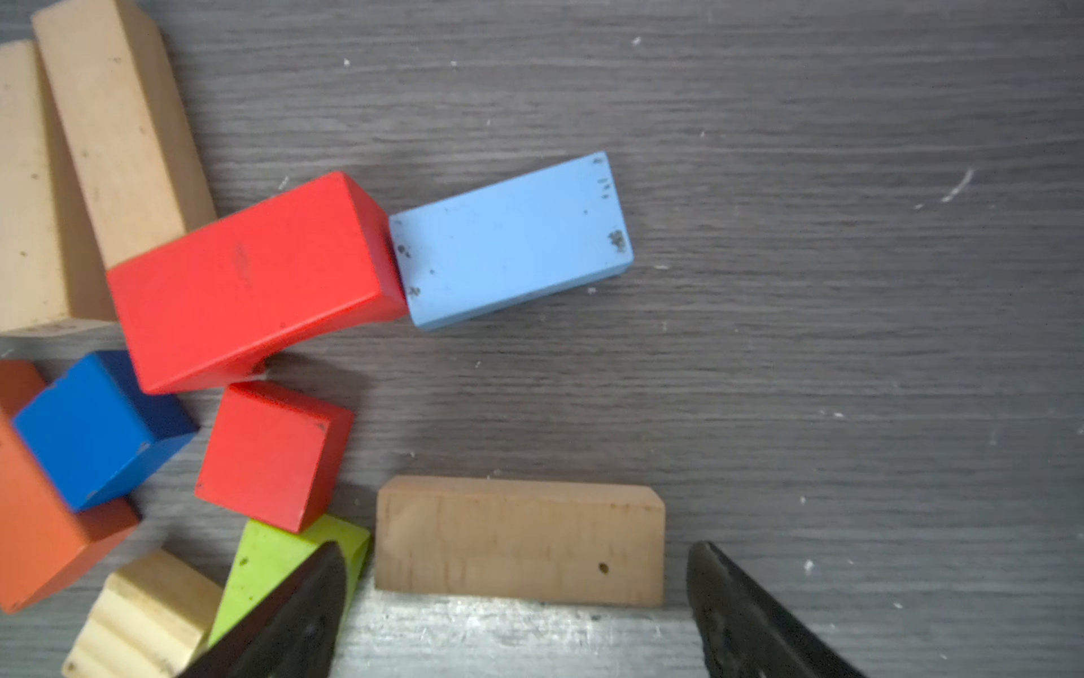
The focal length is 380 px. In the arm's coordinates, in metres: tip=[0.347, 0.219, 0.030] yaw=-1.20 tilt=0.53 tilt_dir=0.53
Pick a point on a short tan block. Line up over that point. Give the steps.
Short tan block: at (520, 540)
Spot straight below the gripper: (520, 555)
Gap right in the picture: about 0.000 m
Gap up in the picture: about 0.003 m
Picture right, in the arm's axes = (cos(yaw), sin(yaw)) = (cos(-1.20), sin(-1.20)) = (0.362, -0.932)
Picture up, in the arm's axes = (-sin(yaw), cos(yaw)) = (0.932, 0.362)
Move = gap right * picture right + gap up * picture up = 0.000 * (0.362, -0.932) + 0.003 * (0.932, 0.362) = (0.003, 0.001) m
New position = tip + move = (0.347, 0.219) + (0.003, 0.001) = (0.350, 0.220) m
Length of the move = sqrt(0.003^2 + 0.001^2) = 0.003 m
Lined up to begin with (within 0.02 m)? 0.003 < 0.02, so yes
